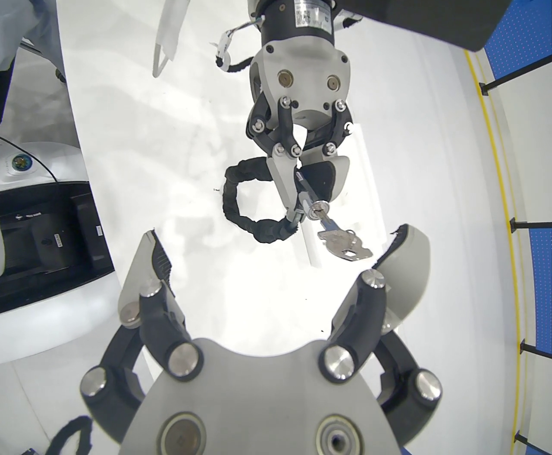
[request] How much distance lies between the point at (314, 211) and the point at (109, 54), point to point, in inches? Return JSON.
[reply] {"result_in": 19.4}
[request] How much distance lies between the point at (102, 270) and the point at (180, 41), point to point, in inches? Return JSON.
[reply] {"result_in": 25.7}
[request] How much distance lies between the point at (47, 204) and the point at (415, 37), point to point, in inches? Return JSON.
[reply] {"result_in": 101.5}
